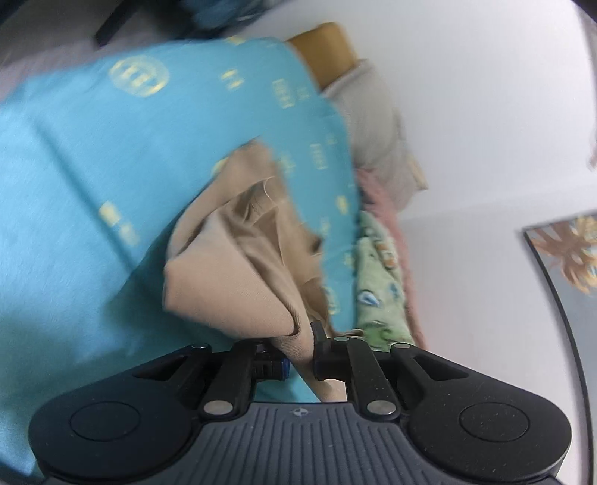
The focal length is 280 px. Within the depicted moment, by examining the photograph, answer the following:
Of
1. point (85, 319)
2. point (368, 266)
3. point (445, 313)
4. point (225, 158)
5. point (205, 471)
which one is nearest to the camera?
point (205, 471)

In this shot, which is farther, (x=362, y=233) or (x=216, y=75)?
(x=362, y=233)

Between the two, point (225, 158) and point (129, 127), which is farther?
point (225, 158)

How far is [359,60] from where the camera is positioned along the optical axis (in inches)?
33.66

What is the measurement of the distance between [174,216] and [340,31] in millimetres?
1053

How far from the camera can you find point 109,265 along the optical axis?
0.181 metres

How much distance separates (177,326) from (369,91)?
100.9 centimetres

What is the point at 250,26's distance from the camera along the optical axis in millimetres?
861

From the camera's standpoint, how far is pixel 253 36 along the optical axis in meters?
0.891

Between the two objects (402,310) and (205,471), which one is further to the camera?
(402,310)

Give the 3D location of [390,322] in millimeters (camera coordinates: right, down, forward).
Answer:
(237, 165, 709)

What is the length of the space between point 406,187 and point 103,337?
125.1 centimetres

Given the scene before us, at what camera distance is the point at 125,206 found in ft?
0.665

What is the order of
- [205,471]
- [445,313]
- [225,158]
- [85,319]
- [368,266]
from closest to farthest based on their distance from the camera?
[205,471]
[85,319]
[225,158]
[368,266]
[445,313]

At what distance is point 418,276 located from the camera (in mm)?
1163

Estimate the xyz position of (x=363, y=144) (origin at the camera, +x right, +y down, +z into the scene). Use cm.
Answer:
(23.2, -44.1, 97.6)

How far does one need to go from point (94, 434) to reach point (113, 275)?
0.179m

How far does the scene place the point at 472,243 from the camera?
1.130 meters

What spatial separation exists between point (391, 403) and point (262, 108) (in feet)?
1.734

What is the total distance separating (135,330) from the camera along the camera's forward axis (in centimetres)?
19.2

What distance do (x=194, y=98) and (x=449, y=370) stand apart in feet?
1.264

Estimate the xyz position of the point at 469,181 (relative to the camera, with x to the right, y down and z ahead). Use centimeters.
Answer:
(86.8, -41.1, 121.7)

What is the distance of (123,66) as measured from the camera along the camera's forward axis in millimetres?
204
